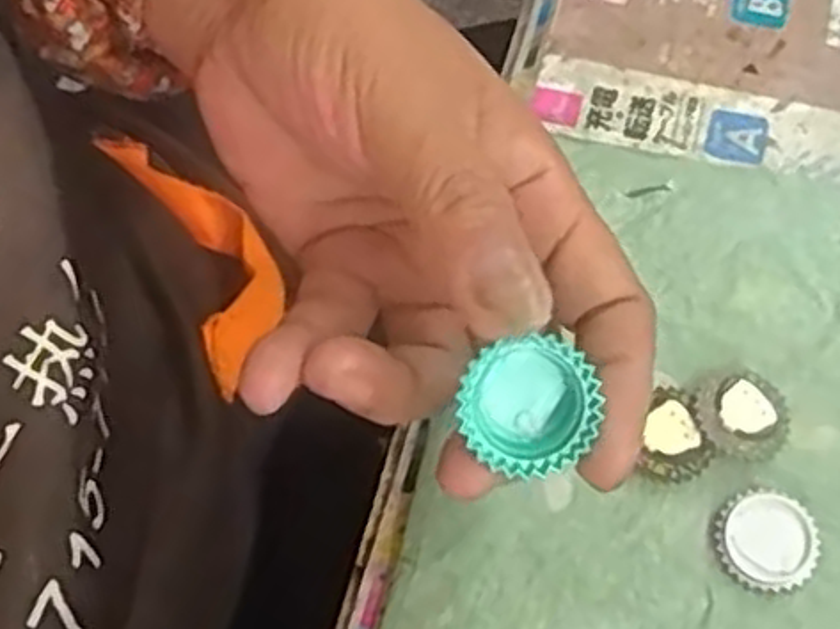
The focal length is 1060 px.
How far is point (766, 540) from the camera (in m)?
0.29
